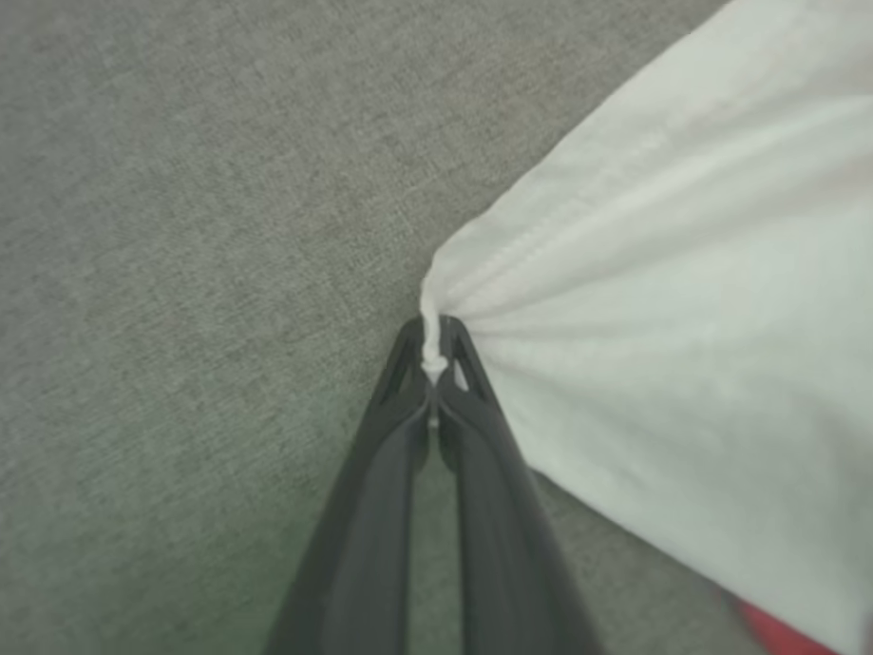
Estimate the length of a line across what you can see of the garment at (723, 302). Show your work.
Physical size ~ 12.9 cm
Edge pixels: (723, 9), (723, 586)
Size in pixels = 586 - 9 = 577 px
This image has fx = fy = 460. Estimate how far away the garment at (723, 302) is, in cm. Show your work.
Depth = focal length * physical size / size in pixels = 460 * 12.9 / 577 = 10.3 cm
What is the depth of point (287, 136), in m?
0.10
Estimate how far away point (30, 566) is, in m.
0.09
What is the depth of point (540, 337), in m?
0.10
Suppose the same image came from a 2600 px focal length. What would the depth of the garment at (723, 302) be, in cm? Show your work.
Depth = focal length * physical size / size in pixels = 2600 * 12.9 / 577 = 58.1 cm
